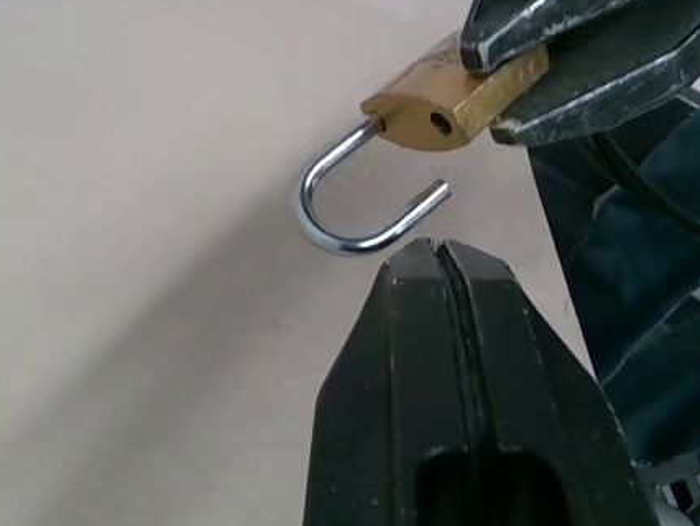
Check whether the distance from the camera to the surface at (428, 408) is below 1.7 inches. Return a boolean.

false

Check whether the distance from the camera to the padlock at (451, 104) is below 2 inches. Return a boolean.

false

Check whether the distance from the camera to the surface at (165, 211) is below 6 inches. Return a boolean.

false

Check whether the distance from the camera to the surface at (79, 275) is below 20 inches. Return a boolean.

true

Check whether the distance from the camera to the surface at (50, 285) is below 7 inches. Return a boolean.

false

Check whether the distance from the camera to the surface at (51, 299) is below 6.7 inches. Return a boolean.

false

